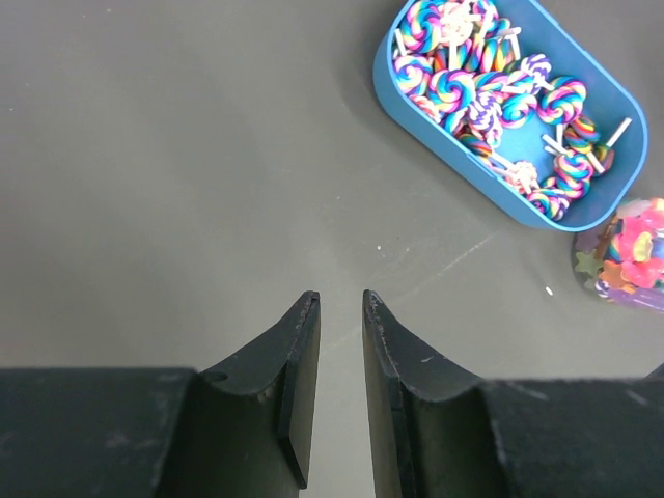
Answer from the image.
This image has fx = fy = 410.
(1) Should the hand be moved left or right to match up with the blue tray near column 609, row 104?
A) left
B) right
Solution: B
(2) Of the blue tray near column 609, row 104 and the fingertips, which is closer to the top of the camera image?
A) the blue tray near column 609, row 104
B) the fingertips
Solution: A
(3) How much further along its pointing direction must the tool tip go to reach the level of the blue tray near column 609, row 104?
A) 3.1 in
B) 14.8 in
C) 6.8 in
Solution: C
